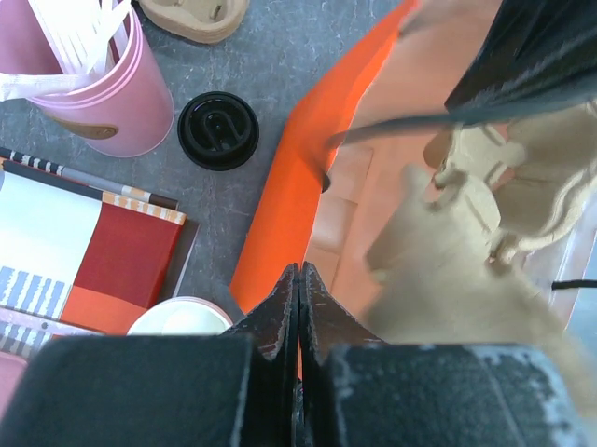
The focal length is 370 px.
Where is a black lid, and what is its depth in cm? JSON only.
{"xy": [217, 129], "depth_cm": 39.5}
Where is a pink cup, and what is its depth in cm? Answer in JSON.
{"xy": [85, 92], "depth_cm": 25.0}
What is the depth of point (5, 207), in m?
0.364
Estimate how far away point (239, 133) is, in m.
0.398
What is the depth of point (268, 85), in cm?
42.8
